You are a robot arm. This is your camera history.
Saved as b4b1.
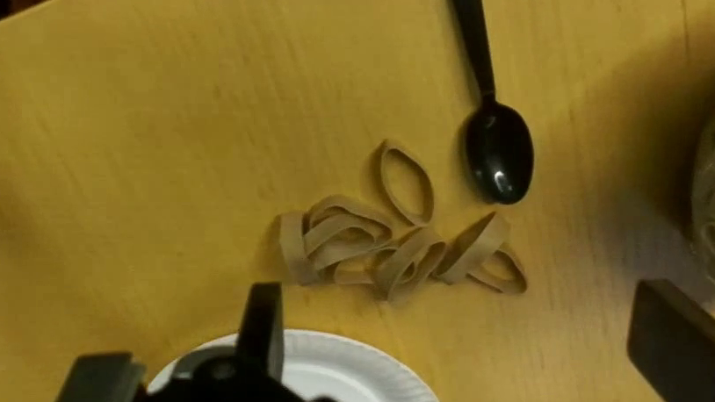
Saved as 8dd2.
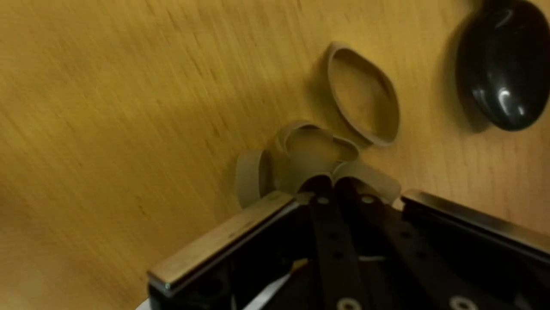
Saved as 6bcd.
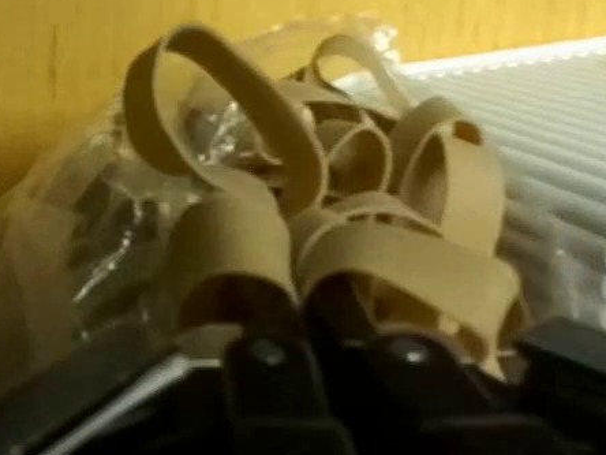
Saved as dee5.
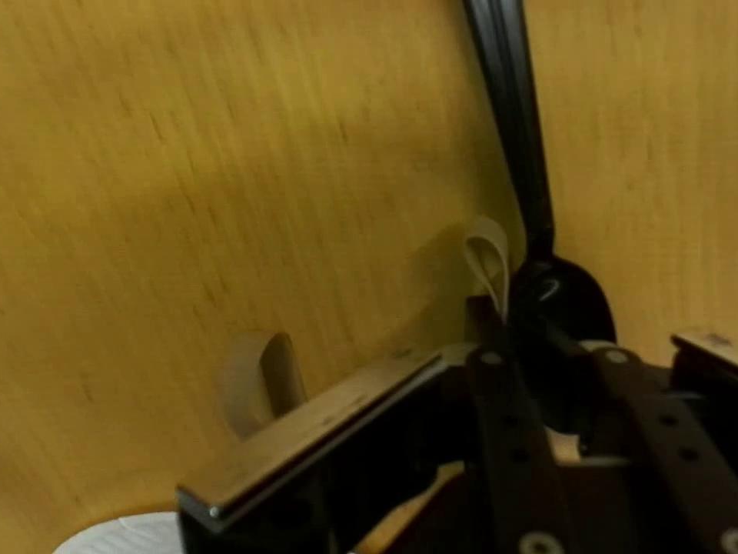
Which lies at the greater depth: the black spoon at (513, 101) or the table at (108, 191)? the table
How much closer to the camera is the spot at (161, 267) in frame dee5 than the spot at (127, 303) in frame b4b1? 8.3 inches
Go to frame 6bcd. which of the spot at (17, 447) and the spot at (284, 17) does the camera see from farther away the spot at (284, 17)
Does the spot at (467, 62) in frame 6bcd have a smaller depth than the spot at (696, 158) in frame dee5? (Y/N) N
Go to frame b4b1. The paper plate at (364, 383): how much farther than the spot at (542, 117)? 2.8 inches
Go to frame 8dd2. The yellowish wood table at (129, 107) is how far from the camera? 6.5 inches
